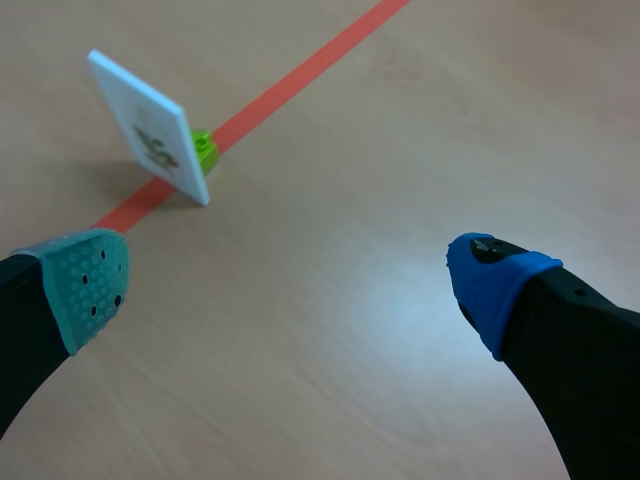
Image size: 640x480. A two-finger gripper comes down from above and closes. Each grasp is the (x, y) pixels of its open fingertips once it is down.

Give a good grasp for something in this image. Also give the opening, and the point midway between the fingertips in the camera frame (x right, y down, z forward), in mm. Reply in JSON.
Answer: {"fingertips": [[120, 150], [176, 88]], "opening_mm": 54, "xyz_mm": [-106, -72, 233]}

